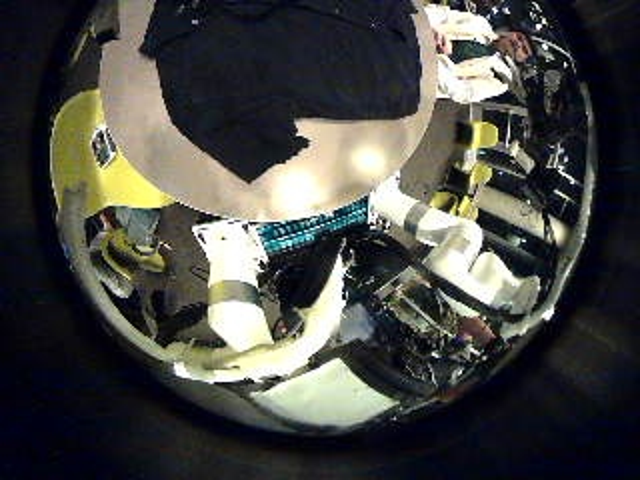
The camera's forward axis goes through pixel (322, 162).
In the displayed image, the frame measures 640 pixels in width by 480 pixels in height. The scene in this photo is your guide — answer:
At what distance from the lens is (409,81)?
0.319 meters

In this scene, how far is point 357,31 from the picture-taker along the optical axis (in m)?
0.221

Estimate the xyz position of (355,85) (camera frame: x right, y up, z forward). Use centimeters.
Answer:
(6.1, 14.4, 26.1)

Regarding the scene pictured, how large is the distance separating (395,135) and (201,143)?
386 mm

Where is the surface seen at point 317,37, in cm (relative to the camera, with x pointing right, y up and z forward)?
(-0.8, 19.9, 19.7)

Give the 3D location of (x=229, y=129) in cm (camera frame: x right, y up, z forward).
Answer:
(-13.0, 4.6, 18.8)

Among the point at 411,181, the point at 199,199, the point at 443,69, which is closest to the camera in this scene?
the point at 199,199

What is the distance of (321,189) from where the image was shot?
287mm

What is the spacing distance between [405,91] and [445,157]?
2.572 meters

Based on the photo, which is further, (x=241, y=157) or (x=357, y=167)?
(x=357, y=167)

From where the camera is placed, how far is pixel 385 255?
0.376 m

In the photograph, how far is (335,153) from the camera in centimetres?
28.1

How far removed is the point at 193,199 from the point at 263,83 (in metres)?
0.209

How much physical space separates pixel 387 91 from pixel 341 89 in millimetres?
120

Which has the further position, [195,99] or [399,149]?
[399,149]

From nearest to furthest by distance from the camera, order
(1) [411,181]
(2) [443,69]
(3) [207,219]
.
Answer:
(3) [207,219] < (2) [443,69] < (1) [411,181]

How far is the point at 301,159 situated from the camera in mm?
254

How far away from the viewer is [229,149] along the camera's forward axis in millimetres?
192

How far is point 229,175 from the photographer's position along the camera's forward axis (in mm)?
208

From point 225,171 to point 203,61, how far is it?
0.165m

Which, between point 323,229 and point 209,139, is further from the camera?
point 323,229

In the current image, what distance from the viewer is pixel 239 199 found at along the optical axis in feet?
0.730

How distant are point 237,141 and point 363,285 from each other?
359 millimetres
